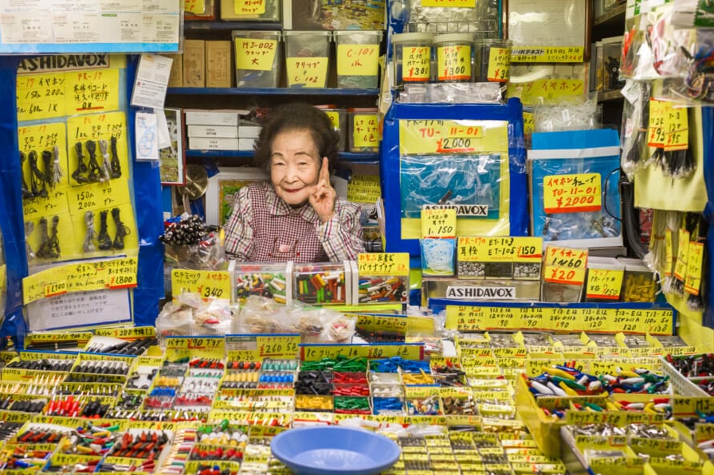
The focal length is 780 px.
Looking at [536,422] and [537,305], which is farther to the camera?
[537,305]

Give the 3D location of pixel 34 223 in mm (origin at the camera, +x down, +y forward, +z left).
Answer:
(-66, 3505, 1472)

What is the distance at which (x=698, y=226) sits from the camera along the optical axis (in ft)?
10.4

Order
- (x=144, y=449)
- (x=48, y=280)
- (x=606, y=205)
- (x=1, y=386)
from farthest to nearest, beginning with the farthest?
(x=606, y=205), (x=48, y=280), (x=1, y=386), (x=144, y=449)

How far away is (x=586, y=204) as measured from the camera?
14.4ft

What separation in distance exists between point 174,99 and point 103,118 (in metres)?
1.35

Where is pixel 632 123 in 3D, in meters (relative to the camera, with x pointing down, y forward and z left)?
(-0.52, 3.63, -1.26)

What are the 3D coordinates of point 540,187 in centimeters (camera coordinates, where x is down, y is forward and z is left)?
(-28, 439, -102)

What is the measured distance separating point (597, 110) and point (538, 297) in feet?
4.99

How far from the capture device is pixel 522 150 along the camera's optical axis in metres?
4.42

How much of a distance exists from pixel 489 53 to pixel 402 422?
2.46 meters

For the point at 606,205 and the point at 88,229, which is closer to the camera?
the point at 88,229

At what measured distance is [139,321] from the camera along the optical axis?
3891mm

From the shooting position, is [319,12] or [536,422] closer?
[536,422]

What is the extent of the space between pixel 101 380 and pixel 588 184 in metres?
2.82

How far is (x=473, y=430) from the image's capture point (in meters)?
2.66

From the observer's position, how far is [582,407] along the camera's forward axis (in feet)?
8.58

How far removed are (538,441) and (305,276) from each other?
1.46 metres

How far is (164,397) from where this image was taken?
110 inches

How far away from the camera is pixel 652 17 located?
3308 millimetres

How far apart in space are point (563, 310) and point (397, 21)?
2015mm

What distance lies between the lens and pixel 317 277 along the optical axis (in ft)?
11.9

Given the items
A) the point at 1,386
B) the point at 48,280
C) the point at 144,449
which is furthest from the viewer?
the point at 48,280
